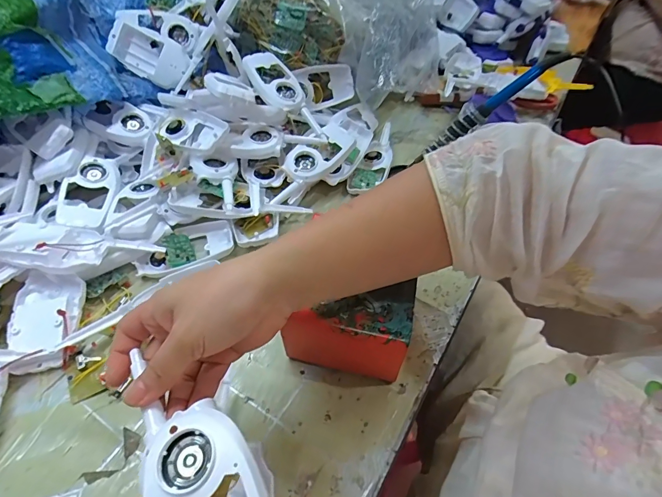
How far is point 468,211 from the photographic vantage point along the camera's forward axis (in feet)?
0.811

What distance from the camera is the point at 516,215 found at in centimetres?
25.4

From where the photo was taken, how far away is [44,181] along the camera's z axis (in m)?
0.449

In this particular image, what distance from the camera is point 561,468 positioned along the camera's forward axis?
232mm

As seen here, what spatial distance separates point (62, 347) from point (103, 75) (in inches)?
13.61

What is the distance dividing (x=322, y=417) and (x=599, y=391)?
0.212m

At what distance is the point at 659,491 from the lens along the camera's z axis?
0.598 ft

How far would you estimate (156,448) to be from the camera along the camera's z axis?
0.207m

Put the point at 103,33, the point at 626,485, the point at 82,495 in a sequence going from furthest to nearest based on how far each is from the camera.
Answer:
the point at 103,33 → the point at 82,495 → the point at 626,485

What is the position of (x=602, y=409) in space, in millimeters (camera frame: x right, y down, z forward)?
(171, 101, 234)

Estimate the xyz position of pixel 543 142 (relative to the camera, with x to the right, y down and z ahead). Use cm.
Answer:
(15.1, -7.5, 26.3)

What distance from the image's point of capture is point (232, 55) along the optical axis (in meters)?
0.522

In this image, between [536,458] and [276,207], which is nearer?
[536,458]

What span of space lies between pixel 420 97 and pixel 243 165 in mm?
352

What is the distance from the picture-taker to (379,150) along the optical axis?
0.570m

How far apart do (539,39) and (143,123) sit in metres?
0.739

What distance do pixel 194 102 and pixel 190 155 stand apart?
7.4cm

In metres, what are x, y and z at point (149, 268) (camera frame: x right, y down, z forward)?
(-0.209, 0.022, 0.427)

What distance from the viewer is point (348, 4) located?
0.516m

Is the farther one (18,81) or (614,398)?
(18,81)

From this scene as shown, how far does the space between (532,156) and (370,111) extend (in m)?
0.393

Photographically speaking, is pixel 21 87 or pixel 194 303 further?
pixel 21 87

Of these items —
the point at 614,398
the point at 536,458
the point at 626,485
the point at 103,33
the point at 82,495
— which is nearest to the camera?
the point at 626,485
